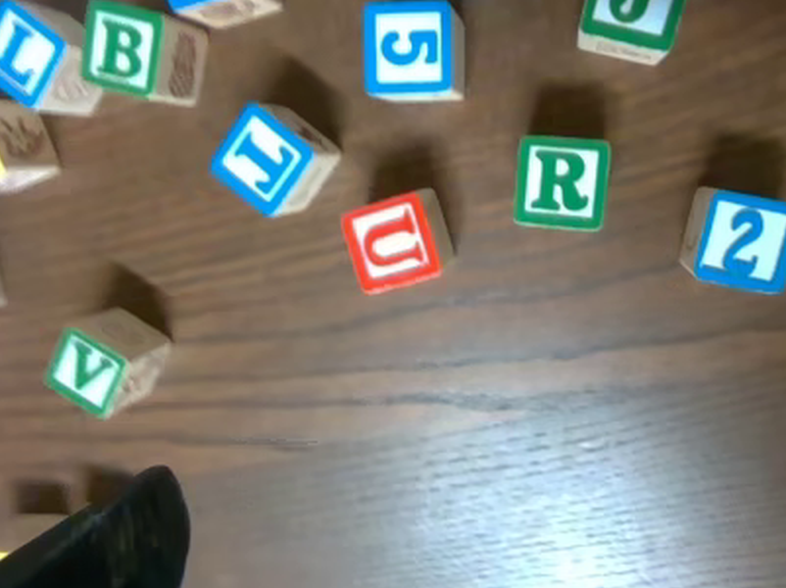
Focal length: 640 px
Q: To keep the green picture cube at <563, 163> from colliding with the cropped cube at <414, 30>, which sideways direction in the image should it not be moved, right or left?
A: left
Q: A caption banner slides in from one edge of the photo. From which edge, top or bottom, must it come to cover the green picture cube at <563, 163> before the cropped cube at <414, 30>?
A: bottom
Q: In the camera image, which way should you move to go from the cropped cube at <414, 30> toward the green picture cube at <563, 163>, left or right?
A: right
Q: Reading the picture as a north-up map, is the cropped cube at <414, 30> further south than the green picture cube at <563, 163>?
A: no
